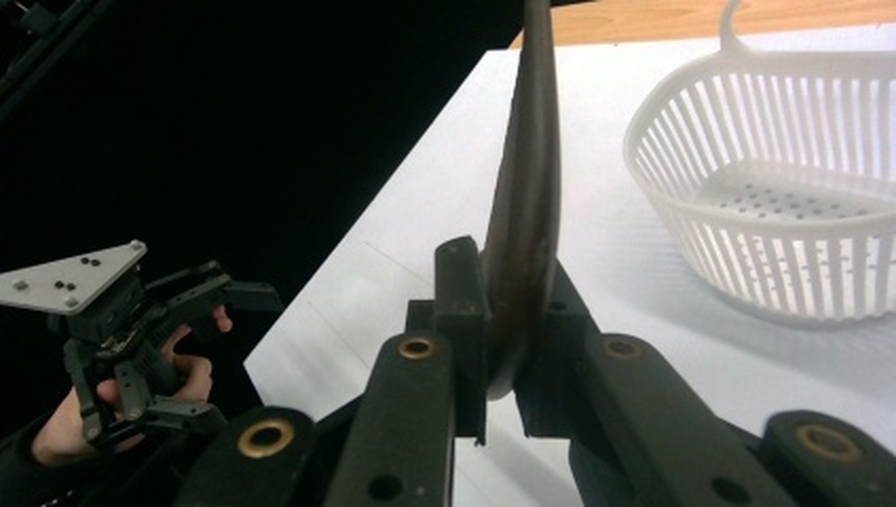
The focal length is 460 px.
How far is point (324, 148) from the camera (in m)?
1.143
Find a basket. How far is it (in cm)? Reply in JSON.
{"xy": [759, 151], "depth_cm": 27.4}
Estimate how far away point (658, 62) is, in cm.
39.8
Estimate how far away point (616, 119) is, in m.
0.391
